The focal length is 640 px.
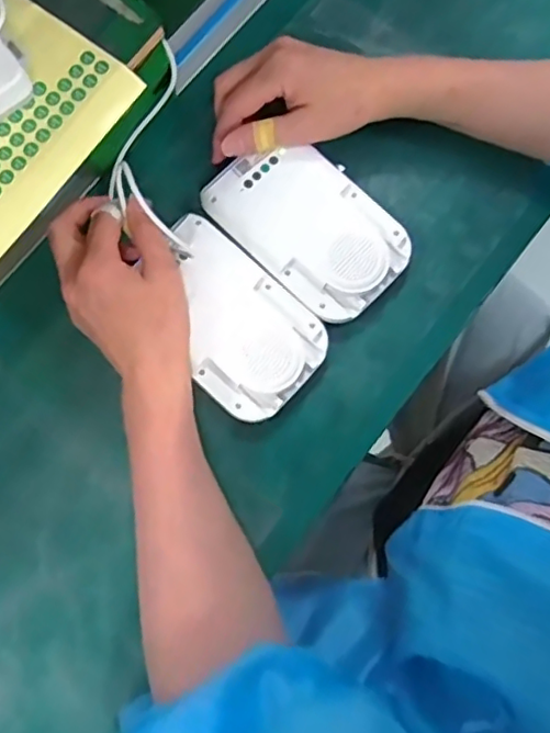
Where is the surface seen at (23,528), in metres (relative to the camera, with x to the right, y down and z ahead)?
(-0.186, 0.118, 0.475)

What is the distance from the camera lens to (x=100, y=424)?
48.0 centimetres

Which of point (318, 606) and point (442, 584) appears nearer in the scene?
point (442, 584)

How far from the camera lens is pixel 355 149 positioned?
0.49 meters

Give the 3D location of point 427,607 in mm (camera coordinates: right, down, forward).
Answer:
(86, 135, 383)

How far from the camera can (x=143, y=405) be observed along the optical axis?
42.9cm

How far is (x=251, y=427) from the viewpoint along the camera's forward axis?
1.573ft

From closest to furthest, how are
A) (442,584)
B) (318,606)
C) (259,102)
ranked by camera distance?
(442,584)
(259,102)
(318,606)

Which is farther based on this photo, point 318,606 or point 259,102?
point 318,606

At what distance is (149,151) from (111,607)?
34.3cm

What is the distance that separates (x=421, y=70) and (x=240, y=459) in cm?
31.3

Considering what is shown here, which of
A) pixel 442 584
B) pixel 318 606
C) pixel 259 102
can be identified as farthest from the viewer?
pixel 318 606

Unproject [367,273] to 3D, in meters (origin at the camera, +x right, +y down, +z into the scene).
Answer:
(0.067, -0.069, 0.474)

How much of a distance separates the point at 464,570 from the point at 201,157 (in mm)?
356

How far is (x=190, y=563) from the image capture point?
410 millimetres

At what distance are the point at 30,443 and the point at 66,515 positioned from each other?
6.1cm

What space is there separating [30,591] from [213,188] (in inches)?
12.84

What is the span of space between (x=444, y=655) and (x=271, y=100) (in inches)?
14.69

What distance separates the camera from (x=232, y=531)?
0.44 metres

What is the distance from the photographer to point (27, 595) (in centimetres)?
46.9

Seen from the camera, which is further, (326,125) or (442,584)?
(326,125)

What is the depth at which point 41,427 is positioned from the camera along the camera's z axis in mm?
486

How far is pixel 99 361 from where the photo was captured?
0.48 meters
